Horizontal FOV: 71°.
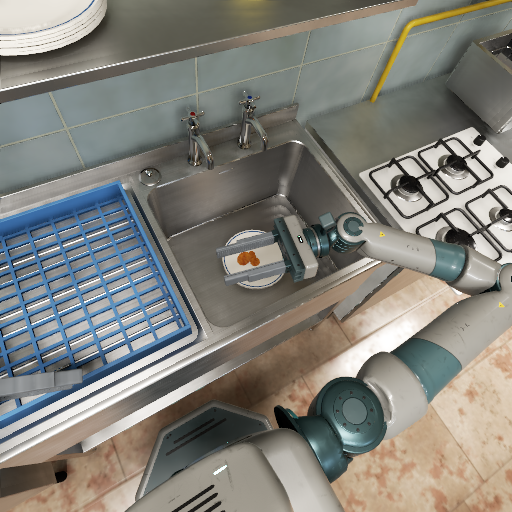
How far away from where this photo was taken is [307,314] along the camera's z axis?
3.914ft

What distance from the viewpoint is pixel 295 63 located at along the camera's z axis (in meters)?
1.089

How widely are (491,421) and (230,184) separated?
5.650 feet

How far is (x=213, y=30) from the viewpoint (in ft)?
1.853

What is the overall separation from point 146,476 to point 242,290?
0.754 m

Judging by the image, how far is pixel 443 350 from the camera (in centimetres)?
59.7

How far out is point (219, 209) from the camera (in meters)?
1.351

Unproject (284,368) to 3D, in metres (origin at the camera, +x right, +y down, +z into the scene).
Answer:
(0.141, 0.556, 1.764)

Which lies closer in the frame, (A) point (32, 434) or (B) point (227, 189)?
(A) point (32, 434)

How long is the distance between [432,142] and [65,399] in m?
1.455

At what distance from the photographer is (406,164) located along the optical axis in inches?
50.64

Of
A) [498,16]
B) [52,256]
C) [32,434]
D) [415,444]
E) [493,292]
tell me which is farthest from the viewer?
[415,444]

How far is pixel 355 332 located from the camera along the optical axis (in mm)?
1891

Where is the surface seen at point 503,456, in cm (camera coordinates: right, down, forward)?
(117.5, 95.2, 169.4)

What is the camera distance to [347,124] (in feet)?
4.464

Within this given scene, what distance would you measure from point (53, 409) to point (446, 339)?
2.681 ft

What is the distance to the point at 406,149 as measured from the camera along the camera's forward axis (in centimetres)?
133.6

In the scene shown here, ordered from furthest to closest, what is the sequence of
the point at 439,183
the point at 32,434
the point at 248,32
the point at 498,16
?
the point at 498,16 > the point at 439,183 > the point at 32,434 > the point at 248,32

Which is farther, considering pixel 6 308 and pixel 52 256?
pixel 52 256

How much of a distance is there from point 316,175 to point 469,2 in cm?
82.7

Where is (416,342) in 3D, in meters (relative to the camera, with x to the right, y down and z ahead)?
(0.278, 0.150, 0.617)

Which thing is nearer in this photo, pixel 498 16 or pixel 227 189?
pixel 227 189

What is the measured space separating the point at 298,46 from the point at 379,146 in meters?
0.485
